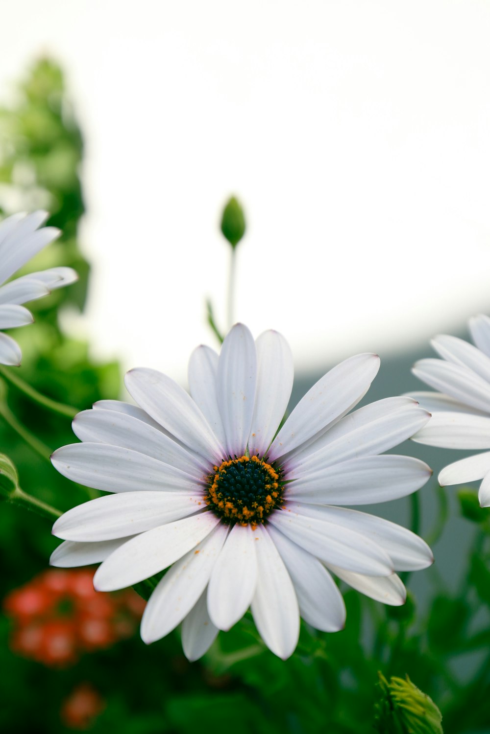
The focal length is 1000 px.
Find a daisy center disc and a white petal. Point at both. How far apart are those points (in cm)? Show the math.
Daisy center disc: pixel (244, 490), depth ≈ 17.1 cm
White petal: pixel (125, 514), depth ≈ 15.4 cm
Offset across the image ≈ 1.8 cm
Depth offset = 17.1 − 15.4 = 1.7 cm
Straight-line distance = √(offset across the image² + depth offset²) = √(1.8² + 1.7²) = 2.5 cm
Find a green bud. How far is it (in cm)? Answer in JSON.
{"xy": [233, 221], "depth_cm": 21.2}
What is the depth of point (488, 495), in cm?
15.2
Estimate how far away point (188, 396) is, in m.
0.17
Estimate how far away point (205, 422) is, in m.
0.17
